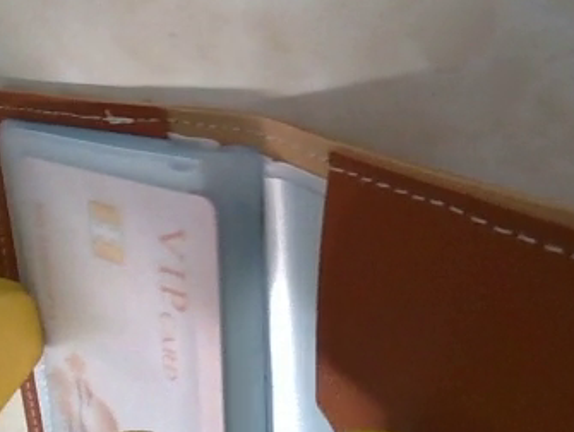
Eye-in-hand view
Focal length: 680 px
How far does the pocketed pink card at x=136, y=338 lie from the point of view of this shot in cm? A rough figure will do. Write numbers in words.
Thirteen centimetres
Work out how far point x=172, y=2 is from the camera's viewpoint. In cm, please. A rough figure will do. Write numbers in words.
Twelve centimetres
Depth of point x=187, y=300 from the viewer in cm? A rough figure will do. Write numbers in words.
Twelve centimetres
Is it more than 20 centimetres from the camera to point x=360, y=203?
No
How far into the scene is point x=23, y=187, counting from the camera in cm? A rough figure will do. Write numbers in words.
Fourteen centimetres
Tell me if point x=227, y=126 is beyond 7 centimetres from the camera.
Yes
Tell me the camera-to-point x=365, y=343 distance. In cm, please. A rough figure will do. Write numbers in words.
Ten centimetres
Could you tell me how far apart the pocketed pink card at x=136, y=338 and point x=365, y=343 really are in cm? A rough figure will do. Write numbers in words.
Five centimetres
